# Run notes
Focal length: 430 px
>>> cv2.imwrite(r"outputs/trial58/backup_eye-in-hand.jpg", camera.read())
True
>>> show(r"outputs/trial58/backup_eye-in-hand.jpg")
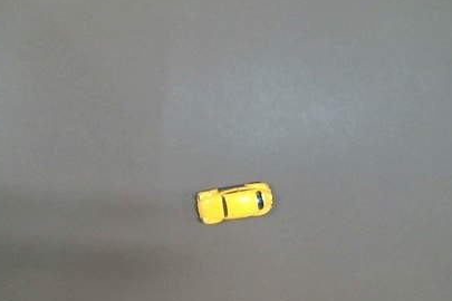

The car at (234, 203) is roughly 43 mm across.
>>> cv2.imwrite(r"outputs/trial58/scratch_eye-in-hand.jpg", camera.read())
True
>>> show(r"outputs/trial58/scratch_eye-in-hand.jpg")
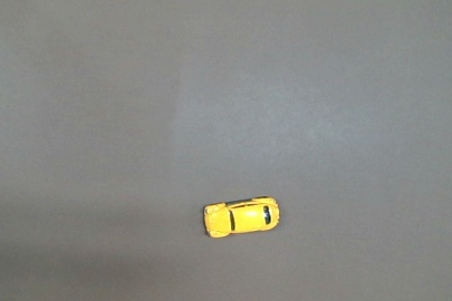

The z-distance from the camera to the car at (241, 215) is 602 mm.
